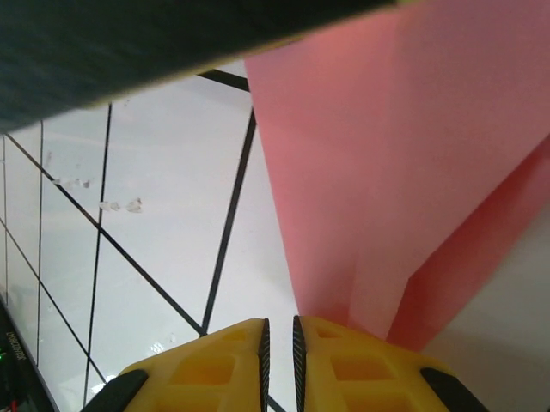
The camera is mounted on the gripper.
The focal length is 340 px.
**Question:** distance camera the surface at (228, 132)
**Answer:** Roughly 11.9 centimeters.

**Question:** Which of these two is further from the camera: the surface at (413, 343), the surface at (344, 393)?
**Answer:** The surface at (413, 343) sits farther back.

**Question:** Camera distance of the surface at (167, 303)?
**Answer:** 15.8 centimeters, roughly.

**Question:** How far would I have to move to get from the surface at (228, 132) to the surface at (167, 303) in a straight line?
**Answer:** About 8.8 centimeters, straight-line.

